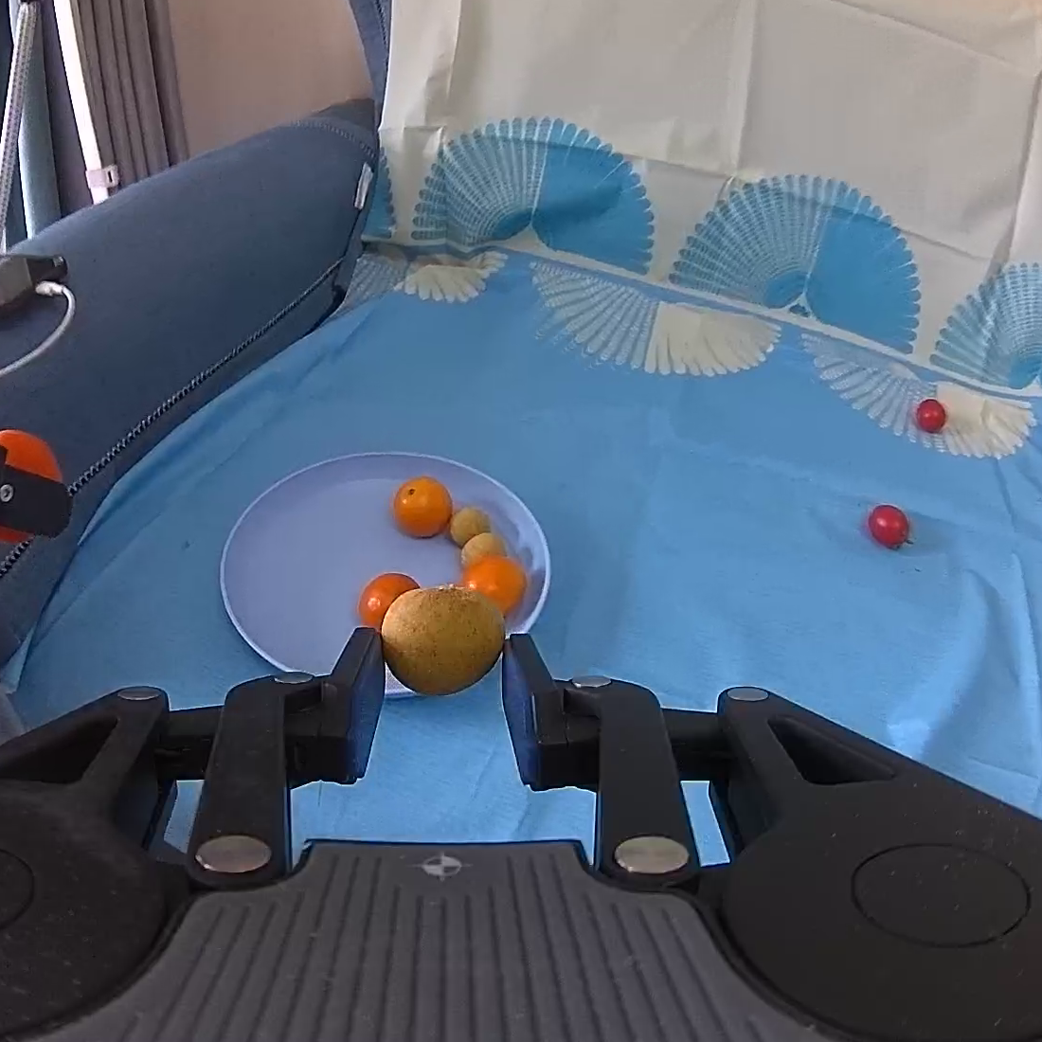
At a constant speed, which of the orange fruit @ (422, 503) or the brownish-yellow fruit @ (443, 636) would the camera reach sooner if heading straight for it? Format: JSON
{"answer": "the brownish-yellow fruit"}
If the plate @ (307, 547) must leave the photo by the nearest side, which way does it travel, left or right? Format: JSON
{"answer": "left"}
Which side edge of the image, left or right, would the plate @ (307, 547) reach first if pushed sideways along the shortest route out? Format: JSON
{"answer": "left"}
